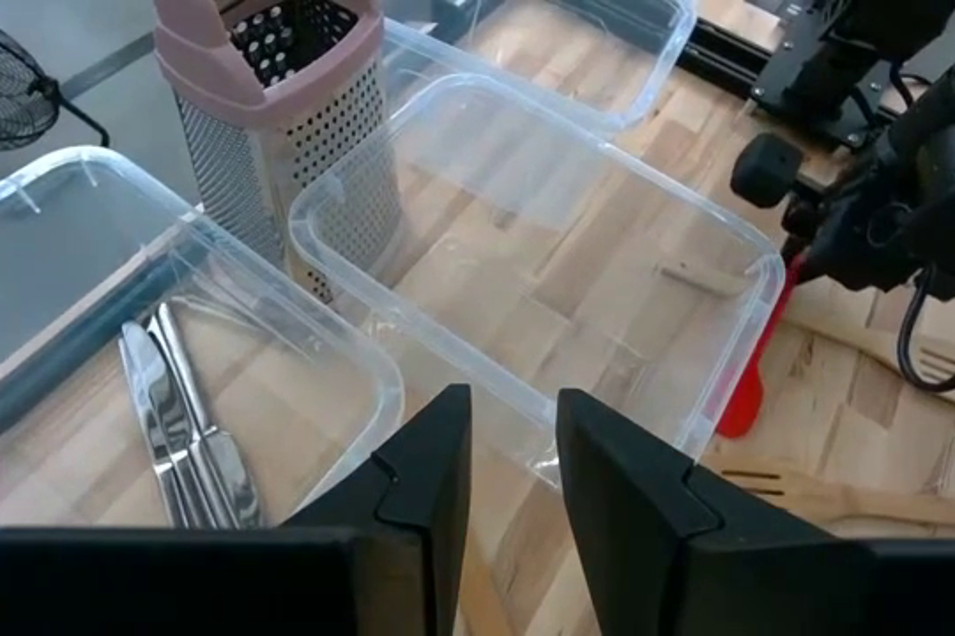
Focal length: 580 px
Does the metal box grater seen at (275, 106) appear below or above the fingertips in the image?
above
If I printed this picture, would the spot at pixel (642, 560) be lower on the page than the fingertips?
yes
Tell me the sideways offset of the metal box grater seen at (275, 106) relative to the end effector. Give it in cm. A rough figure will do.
left by 11 centimetres
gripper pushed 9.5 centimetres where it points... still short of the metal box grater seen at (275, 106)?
yes
